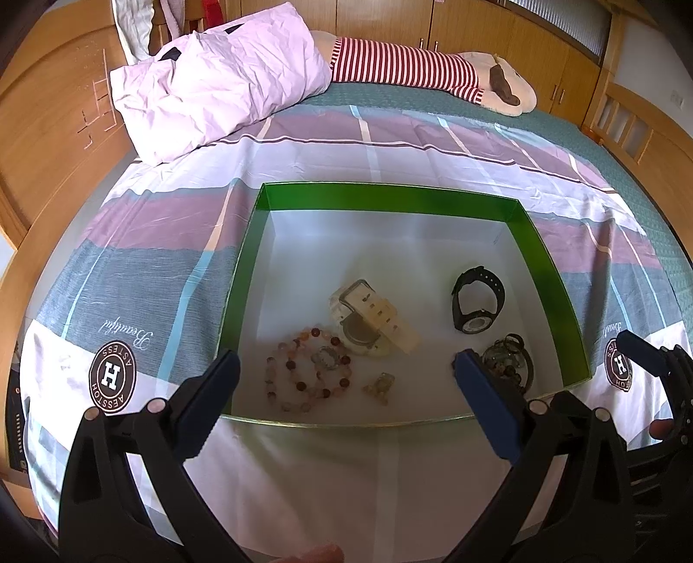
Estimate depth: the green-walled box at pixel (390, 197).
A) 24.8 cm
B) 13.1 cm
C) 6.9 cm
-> A
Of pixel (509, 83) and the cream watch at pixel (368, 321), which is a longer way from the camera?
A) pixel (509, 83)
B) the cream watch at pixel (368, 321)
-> A
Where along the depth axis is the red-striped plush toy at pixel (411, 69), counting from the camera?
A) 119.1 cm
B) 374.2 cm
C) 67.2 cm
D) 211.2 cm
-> C
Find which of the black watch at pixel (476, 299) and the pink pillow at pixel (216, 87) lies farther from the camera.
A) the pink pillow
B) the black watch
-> A
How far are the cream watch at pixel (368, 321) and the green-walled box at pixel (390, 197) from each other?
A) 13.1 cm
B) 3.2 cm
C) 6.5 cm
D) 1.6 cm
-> A
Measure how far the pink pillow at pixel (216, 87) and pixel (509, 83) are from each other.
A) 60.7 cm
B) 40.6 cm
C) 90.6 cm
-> C
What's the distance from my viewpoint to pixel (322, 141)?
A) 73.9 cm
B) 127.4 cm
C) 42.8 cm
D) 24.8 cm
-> C
